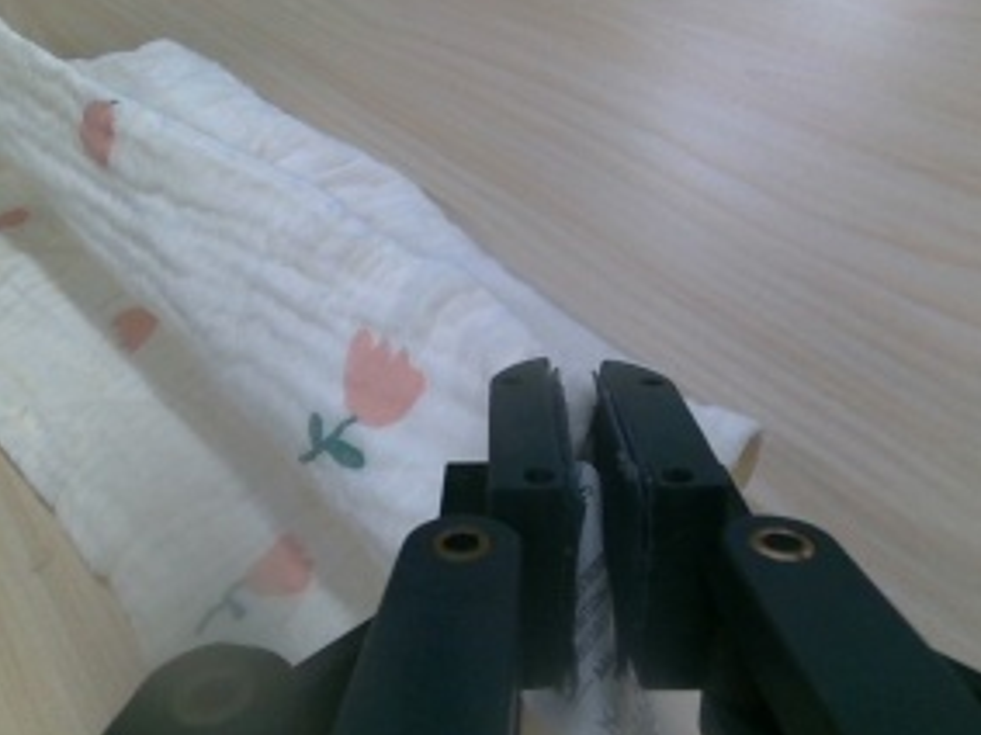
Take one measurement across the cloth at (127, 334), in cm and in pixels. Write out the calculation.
Actual size ≈ 13.2 cm
Opposite edges: (19, 467), (301, 124)
Size in pixels = √((301 − 19)² + (467 − 124)²) = 444 px
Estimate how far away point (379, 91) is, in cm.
29.6
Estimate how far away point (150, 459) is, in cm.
19.4
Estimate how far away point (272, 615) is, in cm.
16.4
